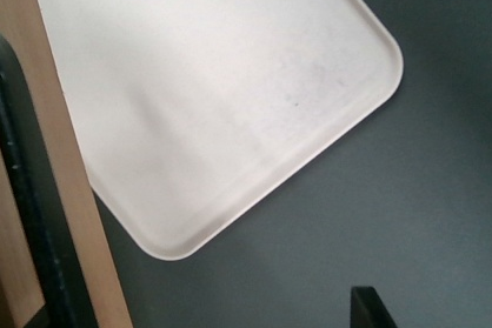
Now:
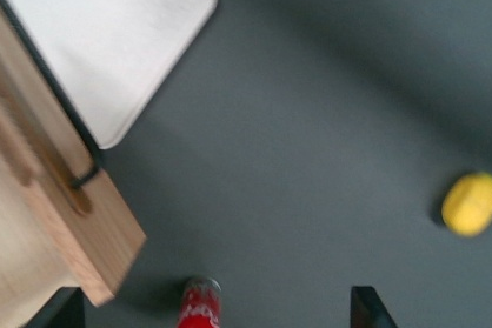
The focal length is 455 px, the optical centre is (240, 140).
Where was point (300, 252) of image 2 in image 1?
out of view
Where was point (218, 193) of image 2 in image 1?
out of view
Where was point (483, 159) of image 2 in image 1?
out of view
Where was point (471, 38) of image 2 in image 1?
out of view
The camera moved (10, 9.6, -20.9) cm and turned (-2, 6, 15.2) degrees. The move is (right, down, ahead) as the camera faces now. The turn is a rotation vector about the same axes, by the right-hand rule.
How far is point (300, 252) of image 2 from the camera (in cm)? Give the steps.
Match in image 1: out of view, so can't triangulate
Depth by eye ≈ 62.4 cm
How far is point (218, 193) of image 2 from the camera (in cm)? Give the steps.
Match in image 1: out of view, so can't triangulate
Depth by eye ≈ 61.1 cm
